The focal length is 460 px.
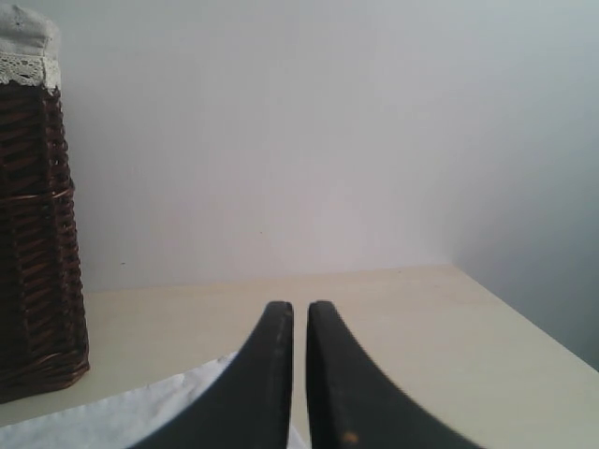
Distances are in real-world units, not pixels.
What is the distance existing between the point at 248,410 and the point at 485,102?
73.2 centimetres

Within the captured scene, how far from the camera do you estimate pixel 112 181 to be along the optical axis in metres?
0.648

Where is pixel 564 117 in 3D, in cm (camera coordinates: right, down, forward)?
(42.7, -14.3, 74.6)

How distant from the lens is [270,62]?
2.085 ft

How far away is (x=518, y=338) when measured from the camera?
58.5 cm

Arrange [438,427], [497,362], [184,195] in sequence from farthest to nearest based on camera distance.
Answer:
[184,195] > [497,362] > [438,427]

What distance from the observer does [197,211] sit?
2.247 ft

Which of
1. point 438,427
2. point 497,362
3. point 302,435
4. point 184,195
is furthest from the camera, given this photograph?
point 184,195

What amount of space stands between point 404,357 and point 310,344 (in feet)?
1.563

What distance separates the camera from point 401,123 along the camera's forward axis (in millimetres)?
699

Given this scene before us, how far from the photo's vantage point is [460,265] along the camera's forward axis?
2.633ft

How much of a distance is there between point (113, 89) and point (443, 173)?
1.644 ft

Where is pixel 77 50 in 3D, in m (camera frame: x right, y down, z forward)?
(-0.279, -0.197, 0.588)

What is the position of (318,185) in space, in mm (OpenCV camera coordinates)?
(32, -32, 707)

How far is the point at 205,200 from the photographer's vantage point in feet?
2.236

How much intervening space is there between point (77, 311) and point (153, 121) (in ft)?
0.888

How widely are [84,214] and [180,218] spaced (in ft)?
0.426

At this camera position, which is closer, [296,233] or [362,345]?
[362,345]

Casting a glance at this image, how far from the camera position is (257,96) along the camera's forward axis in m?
0.647

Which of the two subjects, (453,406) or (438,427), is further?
(453,406)

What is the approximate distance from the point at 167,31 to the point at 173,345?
397 mm

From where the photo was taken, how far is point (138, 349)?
0.555 meters
